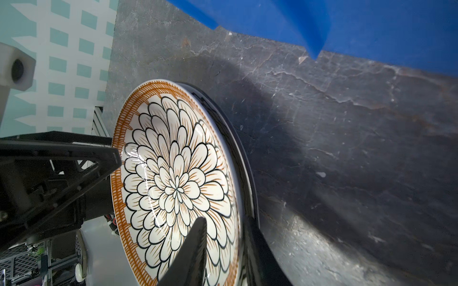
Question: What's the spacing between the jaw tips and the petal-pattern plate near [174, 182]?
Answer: 0.109 metres.

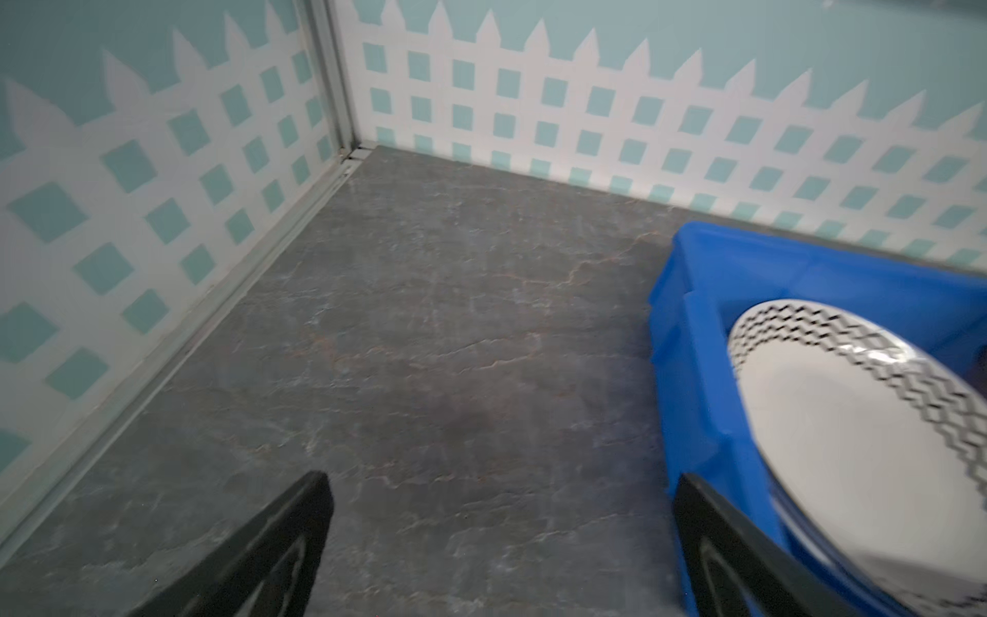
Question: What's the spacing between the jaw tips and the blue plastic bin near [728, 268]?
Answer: 0.274 metres.

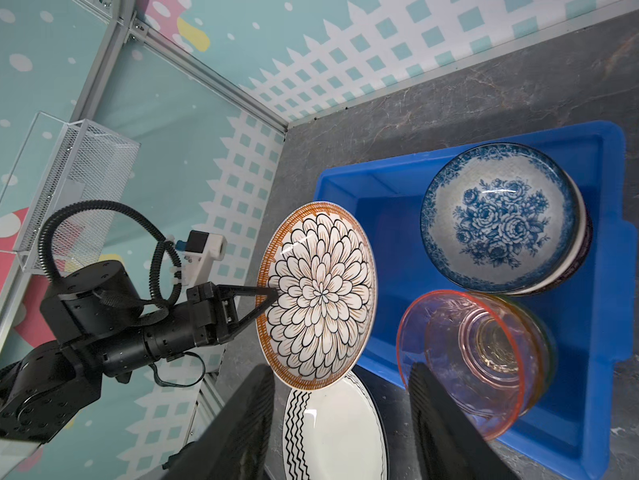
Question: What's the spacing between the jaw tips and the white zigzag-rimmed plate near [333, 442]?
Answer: 0.395 metres.

